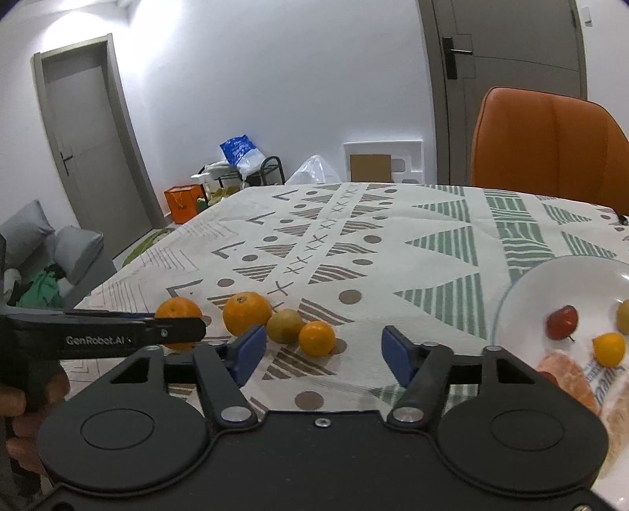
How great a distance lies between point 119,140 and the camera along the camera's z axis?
2.051m

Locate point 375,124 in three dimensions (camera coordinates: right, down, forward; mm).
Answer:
(297, -770, 1526)

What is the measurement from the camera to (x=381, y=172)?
5.320 ft

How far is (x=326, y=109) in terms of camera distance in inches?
62.36

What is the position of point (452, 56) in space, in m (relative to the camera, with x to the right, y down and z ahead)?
(0.660, -1.037, 1.120)

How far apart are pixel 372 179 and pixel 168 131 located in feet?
5.995

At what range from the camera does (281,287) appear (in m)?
0.266

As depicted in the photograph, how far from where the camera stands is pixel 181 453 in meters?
0.041

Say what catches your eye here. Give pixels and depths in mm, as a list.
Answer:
- red fruit (562, 322): 146 mm
- orange chair (546, 145): 487 mm
- yellow-green fruit (284, 325): 210 mm
- white plate (523, 291): 167 mm

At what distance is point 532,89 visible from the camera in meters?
1.018

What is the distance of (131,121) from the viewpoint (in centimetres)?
203.0

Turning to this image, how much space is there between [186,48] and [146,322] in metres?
2.395

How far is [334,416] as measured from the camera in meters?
0.058

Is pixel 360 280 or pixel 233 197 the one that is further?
pixel 233 197

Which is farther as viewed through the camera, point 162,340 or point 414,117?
point 414,117

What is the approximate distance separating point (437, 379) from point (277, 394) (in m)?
0.138

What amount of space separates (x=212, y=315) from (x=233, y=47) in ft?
6.602

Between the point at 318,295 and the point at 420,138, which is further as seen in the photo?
the point at 420,138
